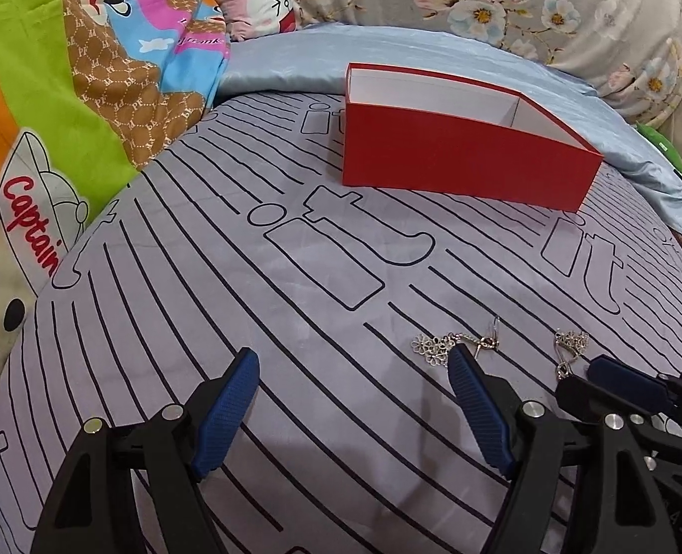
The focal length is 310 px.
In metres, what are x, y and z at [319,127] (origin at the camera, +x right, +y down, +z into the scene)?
(-0.024, -0.159, 0.300)

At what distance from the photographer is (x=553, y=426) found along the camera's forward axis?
0.060 m

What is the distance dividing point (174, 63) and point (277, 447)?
0.527 m

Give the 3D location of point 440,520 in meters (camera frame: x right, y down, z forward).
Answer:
(0.038, 0.098, 0.089)

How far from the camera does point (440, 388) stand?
129 mm

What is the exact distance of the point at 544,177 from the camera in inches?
7.99

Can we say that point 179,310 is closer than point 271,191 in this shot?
Yes

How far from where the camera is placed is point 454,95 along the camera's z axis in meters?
0.314

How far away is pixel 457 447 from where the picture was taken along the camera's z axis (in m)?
0.110

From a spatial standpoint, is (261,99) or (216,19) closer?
(261,99)

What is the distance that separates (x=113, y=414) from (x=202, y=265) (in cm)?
9.9

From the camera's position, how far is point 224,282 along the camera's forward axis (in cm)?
16.0

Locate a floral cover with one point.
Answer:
(551,7)

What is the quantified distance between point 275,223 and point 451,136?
0.441ft

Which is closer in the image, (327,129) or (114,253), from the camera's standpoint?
(114,253)

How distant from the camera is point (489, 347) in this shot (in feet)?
0.462

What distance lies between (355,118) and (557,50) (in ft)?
4.131

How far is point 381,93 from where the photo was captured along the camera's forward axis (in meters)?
0.320
